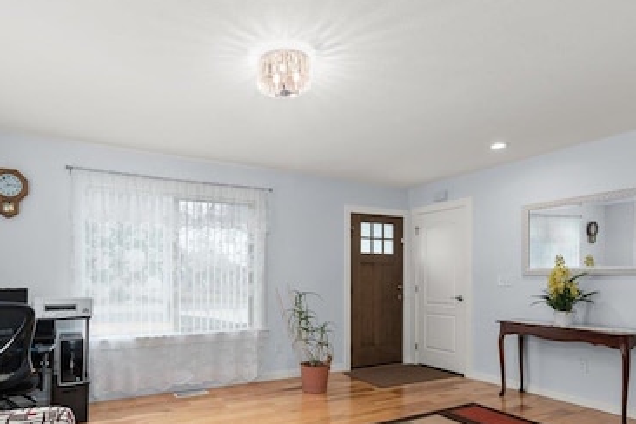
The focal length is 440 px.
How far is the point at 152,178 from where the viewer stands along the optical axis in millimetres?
4070

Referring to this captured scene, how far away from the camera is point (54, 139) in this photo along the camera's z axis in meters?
3.74

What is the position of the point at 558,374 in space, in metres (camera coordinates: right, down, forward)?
(2.17, 1.51, 4.05)

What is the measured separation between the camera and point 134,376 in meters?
3.72

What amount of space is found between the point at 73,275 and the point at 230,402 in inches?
70.1

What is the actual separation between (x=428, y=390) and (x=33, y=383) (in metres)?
3.47

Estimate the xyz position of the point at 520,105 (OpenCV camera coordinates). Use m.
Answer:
(1.34, -0.68, 3.25)

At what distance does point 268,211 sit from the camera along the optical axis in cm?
478

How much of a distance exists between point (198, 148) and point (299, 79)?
6.51 ft

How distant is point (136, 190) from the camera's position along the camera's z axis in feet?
13.0

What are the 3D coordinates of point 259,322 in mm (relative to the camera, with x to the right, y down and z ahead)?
(-638, 1195, 4514)

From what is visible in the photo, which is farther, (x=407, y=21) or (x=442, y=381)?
(x=442, y=381)

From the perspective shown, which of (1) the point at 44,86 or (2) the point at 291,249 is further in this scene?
(2) the point at 291,249

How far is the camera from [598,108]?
337cm

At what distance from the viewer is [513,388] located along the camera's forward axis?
14.4 ft

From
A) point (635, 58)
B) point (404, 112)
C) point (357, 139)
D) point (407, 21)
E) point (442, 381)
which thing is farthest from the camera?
point (442, 381)

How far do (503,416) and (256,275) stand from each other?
260 cm

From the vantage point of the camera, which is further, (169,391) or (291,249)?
(291,249)

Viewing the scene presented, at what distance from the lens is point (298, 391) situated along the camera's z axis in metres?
4.10

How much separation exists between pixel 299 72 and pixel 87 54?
3.73ft

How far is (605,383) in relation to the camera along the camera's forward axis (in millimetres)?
3727

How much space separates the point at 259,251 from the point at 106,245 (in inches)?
60.3

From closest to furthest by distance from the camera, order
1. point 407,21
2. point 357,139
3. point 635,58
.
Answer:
point 407,21 → point 635,58 → point 357,139
